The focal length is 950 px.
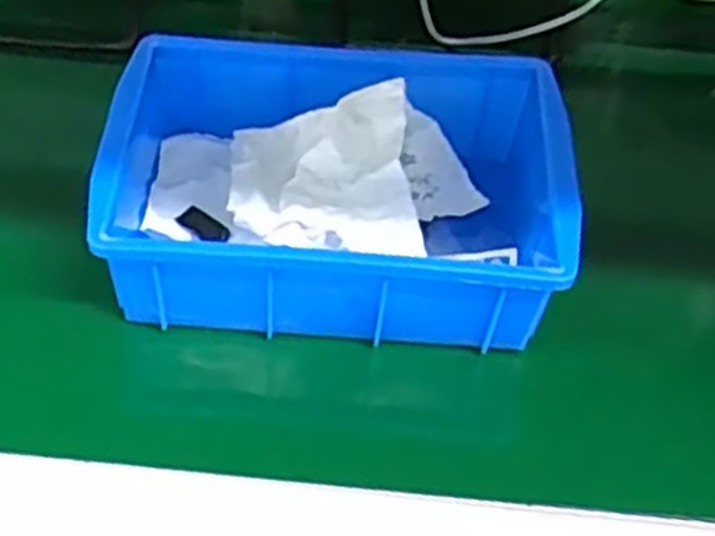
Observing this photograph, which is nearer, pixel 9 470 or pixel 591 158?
pixel 9 470

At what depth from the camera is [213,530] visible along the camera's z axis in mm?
367

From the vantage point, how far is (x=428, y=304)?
0.398 metres

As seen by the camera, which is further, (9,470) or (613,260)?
(613,260)

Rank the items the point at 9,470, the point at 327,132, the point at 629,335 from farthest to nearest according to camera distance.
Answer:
the point at 629,335 → the point at 327,132 → the point at 9,470

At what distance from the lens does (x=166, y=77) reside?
0.456 m

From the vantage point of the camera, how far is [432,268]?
0.384 m

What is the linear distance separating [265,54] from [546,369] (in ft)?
1.096

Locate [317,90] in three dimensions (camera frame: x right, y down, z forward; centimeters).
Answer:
(-2.0, -8.7, 46.5)

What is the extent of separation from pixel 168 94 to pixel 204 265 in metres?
0.118

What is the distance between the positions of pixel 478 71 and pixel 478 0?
112 mm

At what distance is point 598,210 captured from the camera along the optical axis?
2.173 ft

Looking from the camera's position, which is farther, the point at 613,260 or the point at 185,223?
the point at 613,260

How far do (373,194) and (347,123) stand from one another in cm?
3.4

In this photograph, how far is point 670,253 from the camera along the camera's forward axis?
0.619m

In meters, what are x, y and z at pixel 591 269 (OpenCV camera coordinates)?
(0.160, 0.001, 0.664)

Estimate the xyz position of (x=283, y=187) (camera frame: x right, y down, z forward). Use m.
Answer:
(-0.034, -0.037, 0.435)

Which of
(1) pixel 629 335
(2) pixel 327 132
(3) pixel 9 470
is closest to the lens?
(3) pixel 9 470

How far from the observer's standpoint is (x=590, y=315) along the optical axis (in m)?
0.661

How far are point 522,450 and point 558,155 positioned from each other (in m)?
0.321

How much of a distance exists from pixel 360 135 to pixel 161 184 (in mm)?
100

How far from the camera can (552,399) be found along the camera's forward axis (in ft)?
2.216

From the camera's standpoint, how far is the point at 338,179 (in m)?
0.437
